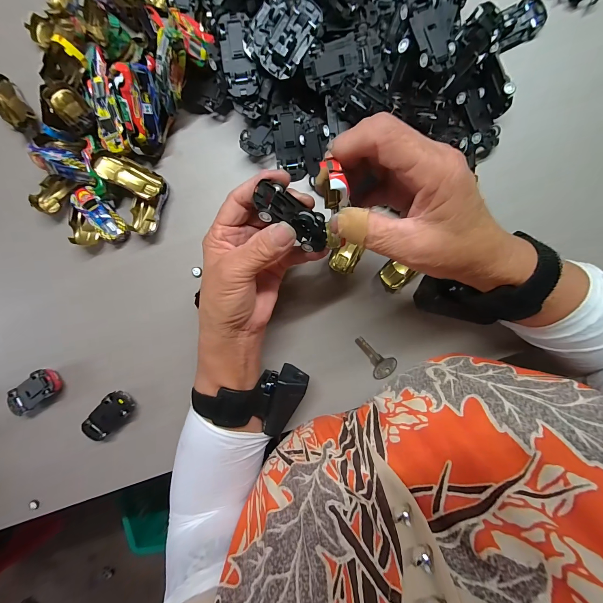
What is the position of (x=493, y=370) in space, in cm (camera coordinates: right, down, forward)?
(15.0, 5.4, 22.4)

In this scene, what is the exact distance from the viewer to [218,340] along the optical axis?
0.231 m

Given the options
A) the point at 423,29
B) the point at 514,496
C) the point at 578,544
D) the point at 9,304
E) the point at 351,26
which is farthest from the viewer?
the point at 9,304

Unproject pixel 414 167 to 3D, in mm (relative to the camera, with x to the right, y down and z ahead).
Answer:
(59, -71, 151)

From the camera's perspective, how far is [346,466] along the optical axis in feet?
0.718

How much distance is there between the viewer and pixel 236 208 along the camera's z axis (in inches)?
8.47

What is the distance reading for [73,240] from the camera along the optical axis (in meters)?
0.303

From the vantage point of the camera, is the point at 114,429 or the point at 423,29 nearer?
the point at 423,29

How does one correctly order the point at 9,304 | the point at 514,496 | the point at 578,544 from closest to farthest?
the point at 578,544, the point at 514,496, the point at 9,304

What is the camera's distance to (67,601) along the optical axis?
1.191 metres

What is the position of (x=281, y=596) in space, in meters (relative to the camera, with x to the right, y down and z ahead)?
(-0.012, 0.178, 0.173)

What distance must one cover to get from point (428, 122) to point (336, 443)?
0.960 feet

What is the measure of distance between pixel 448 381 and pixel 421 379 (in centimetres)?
2.1

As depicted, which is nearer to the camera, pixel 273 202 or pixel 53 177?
pixel 273 202

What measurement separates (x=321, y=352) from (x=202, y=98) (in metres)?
0.286

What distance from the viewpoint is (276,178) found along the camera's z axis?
0.201 meters

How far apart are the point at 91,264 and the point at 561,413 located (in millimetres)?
439

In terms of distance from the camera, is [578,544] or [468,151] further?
[468,151]

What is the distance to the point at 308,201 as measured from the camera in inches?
8.42

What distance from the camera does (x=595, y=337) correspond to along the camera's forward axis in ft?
0.699

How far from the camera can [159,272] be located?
0.327 metres

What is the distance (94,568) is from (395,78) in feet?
6.070

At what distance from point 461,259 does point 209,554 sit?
0.969ft
